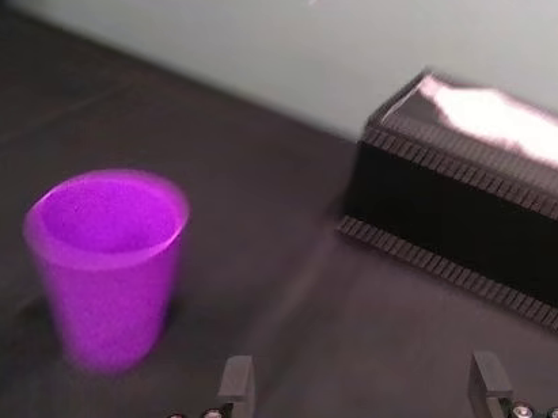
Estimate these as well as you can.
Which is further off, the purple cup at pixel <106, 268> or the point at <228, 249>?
The more distant is the point at <228, 249>.
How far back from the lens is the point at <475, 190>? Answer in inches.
12.5 inches or so.
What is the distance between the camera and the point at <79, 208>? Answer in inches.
It's roughly 10.6 inches from the lens.
